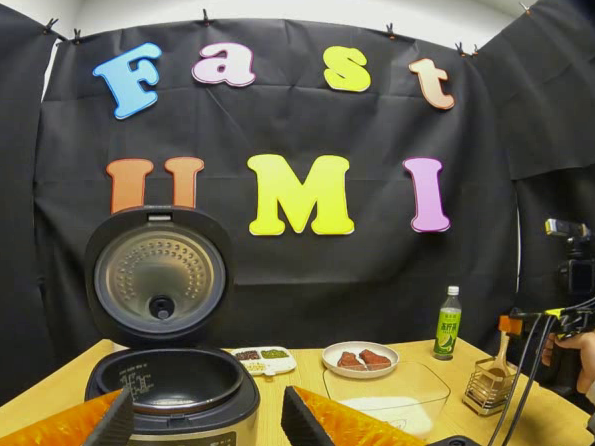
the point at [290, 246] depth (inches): 37
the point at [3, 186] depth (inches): 25
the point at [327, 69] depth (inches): 40
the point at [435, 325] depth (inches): 38
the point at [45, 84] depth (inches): 31
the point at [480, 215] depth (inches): 39
